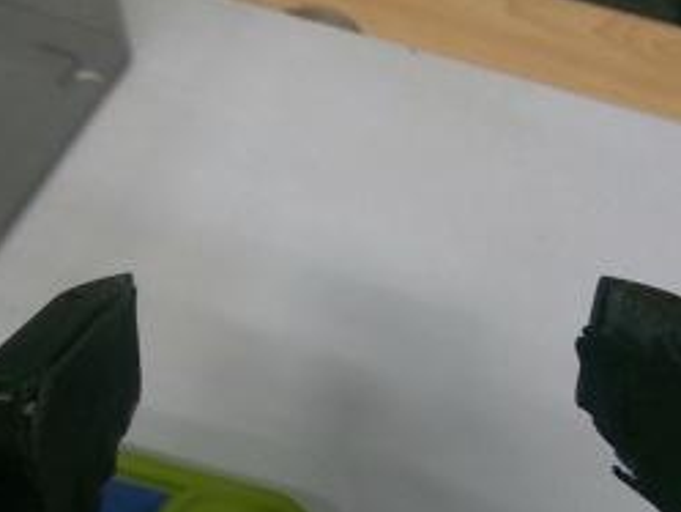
The photo places point (386, 4) at a depth of 31 centimeters.
Measured from the camera, the closer of point (611, 201) and point (304, 362) is point (304, 362).
The Euclidean distance from point (449, 171) to point (329, 288) measures 7 centimeters.
